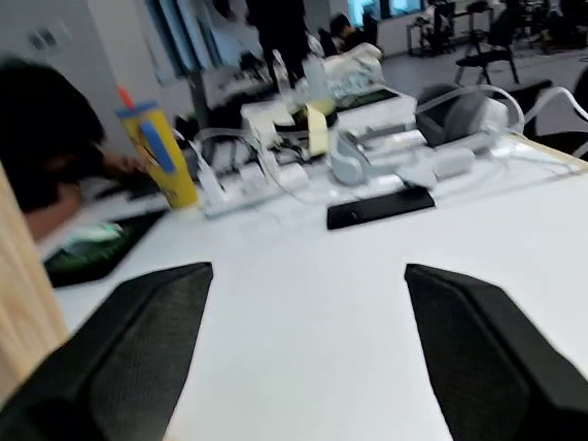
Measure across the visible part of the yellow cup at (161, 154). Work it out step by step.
Actual size: about 7.2 cm
Endpoints: (147, 162), (177, 146)
Apparent size = sqrt((177 - 147)^2 + (162 - 146)^2) = 34 px
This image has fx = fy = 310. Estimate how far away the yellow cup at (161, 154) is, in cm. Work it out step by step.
Depth = focal length * actual size / apparent size = 310 * 7.2 / 34 = 65.6 cm
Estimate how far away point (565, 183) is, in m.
0.415
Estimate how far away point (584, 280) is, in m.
0.277
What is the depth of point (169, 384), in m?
0.074
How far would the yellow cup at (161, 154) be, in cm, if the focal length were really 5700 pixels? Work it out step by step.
Depth = focal length * actual size / apparent size = 5700 * 7.2 / 34 = 1207.1 cm
